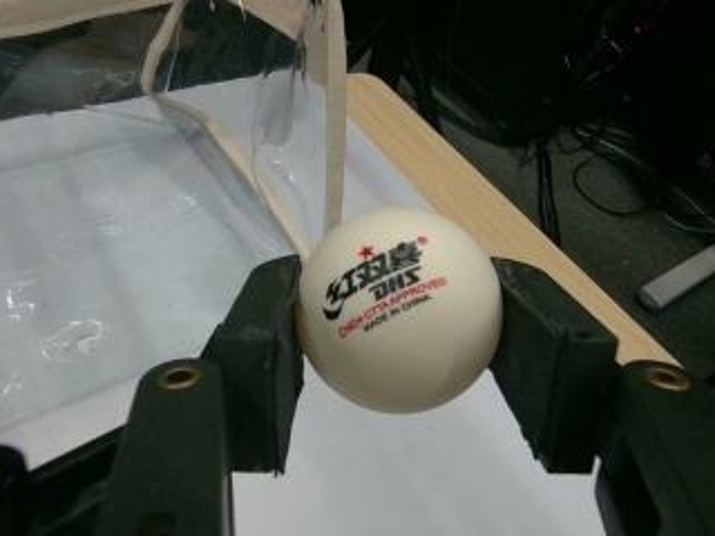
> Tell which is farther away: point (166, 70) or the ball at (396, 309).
Point (166, 70).
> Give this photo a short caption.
Gripper holding a ping-pong ball
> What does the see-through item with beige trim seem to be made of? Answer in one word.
Plastic
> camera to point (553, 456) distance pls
About 3.1 inches.
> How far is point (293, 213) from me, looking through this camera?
About 15.2 inches.
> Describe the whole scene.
A black two-fingered gripper holds a white ping-pong ball with black and red printing over a table with a white surface and a light wood edge. A clear plastic item with beige trim lies on the table to the left. Dark cables are tangled on the floor in the background at the right.
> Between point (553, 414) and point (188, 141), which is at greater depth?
Point (188, 141).
